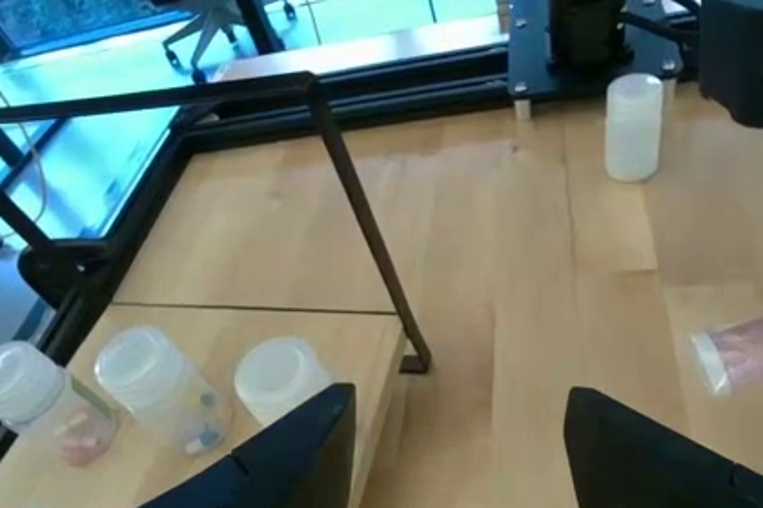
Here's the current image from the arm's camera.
Could you estimate how far the white bottle near (x=22, y=386) is from the camera, in inches? Number only. 10.1
Is the white bottle near (x=22, y=386) to the gripper's left or to its right? left
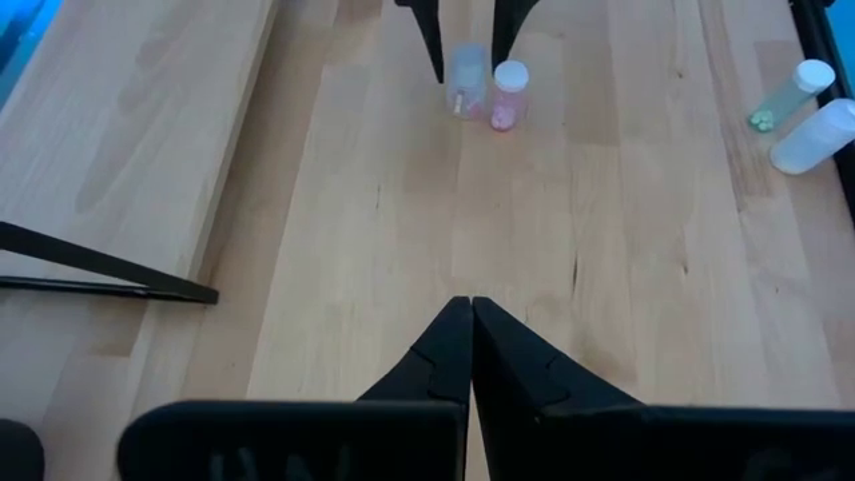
Could you estimate how far the pink bottle is from the camera, in inches? Number only. 13.4
Is the pink bottle to the gripper's left or to its right? right
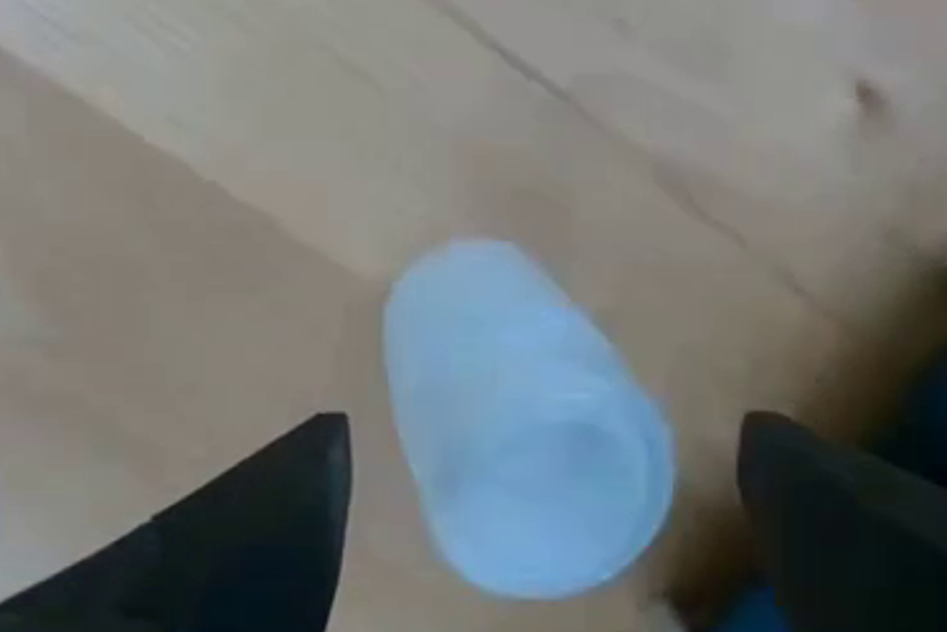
Could you estimate how far the white bottle is from the camera, in inches? Number only. 3.8
